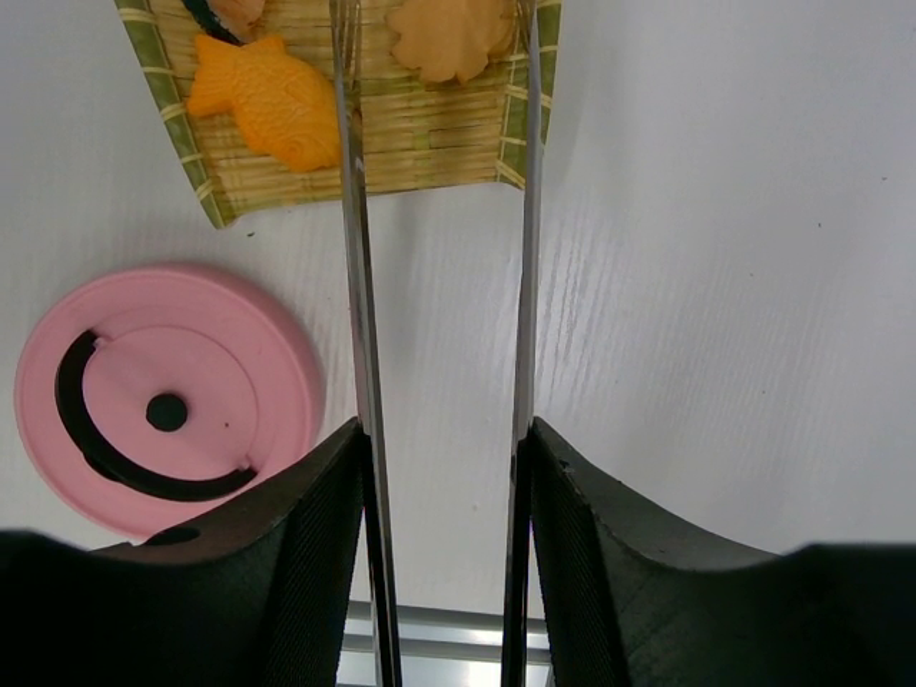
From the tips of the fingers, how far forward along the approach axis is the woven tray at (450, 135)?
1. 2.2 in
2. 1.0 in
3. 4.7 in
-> 3
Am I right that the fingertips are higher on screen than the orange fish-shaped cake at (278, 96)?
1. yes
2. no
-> 2
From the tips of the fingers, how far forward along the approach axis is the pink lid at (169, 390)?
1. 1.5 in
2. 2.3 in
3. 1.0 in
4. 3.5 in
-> 2
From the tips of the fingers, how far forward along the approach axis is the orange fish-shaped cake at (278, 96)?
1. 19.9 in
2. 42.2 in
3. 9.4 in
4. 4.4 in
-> 4
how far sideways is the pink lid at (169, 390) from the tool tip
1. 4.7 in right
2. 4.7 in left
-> 2
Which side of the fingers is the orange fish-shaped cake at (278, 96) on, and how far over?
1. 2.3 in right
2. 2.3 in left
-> 2
